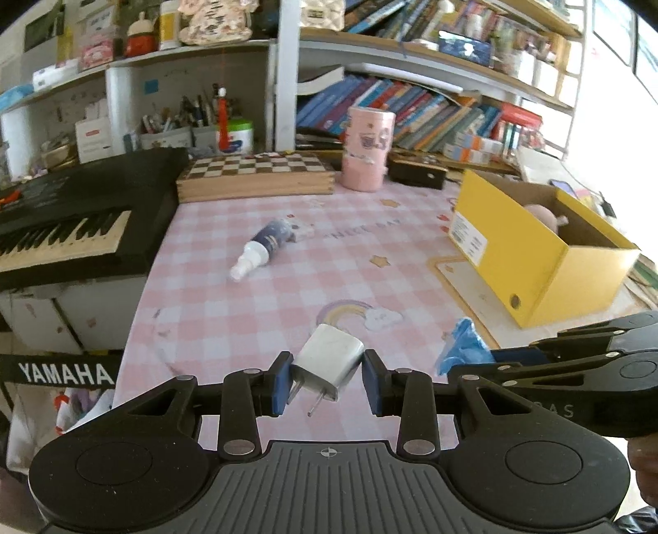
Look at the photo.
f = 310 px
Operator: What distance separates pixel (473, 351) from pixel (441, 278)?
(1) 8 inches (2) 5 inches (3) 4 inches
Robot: (1) 8 inches
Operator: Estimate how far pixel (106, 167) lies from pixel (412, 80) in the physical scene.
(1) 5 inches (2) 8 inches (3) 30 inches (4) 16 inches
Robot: (3) 30 inches
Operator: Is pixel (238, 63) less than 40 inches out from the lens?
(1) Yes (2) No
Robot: (1) Yes
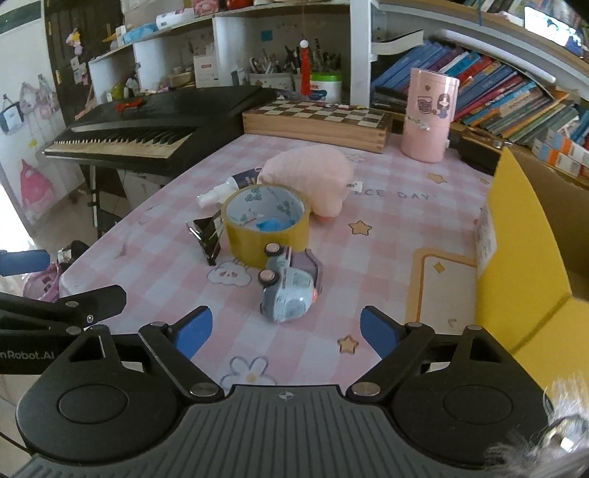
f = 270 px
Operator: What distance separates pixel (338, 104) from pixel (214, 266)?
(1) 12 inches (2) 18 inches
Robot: (2) 18 inches
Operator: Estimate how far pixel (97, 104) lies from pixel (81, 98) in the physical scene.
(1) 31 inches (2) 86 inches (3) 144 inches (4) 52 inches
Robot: (1) 31 inches
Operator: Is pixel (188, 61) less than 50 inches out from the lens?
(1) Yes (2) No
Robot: (1) Yes
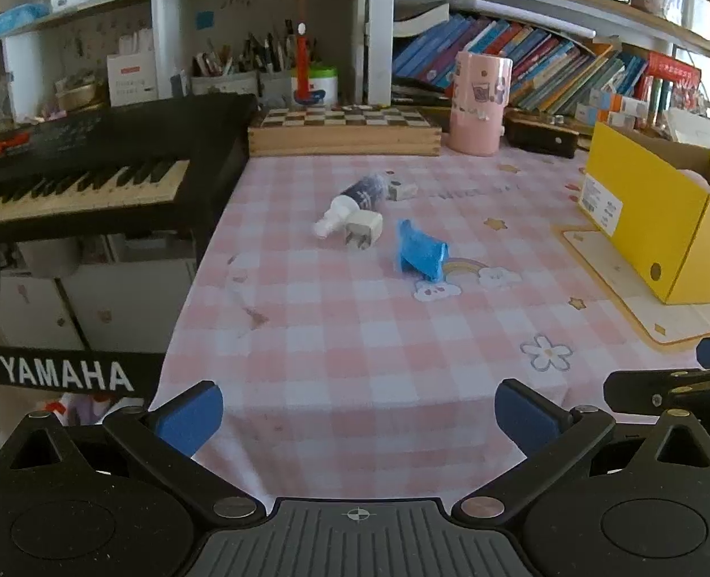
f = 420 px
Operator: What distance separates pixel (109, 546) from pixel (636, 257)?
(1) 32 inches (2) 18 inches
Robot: (2) 18 inches
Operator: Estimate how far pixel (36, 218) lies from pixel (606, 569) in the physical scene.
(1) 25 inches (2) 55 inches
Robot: (1) 25 inches
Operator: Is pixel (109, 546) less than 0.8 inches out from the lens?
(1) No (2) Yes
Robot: (1) No
